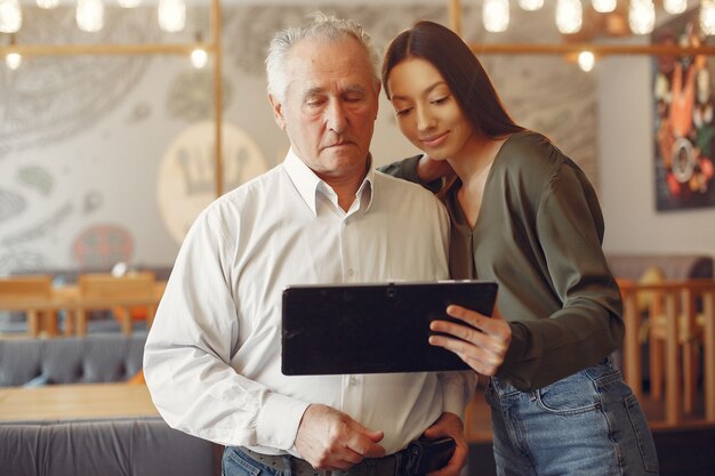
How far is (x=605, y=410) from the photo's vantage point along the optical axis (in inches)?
63.1

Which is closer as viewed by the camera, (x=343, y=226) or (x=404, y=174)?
(x=343, y=226)

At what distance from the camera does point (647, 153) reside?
8852 millimetres

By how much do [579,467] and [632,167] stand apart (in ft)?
26.9

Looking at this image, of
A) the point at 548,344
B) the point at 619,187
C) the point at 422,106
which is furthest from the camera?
the point at 619,187

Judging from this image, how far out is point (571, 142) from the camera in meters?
10.2

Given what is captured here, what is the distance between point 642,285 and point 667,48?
136cm

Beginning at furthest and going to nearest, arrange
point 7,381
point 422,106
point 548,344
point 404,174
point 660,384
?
point 660,384 → point 7,381 → point 404,174 → point 422,106 → point 548,344

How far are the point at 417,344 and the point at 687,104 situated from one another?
7.16 metres

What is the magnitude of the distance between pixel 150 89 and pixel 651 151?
567 cm

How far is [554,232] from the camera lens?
1.55 meters

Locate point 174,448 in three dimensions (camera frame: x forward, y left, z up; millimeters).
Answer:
(2598, 583, -669)

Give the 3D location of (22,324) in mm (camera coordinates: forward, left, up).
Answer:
(8633, 3545, -918)

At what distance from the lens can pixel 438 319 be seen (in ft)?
4.52

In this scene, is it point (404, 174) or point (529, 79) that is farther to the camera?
point (529, 79)

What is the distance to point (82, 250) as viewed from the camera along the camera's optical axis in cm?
946

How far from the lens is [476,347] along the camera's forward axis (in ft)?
4.52

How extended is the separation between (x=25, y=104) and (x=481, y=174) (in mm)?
8756

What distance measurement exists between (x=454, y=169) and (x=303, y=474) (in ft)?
2.49

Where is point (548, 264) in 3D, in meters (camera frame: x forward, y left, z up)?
(1.57, -0.37, -0.05)

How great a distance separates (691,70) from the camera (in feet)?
25.0

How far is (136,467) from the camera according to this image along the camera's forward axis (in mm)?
2582
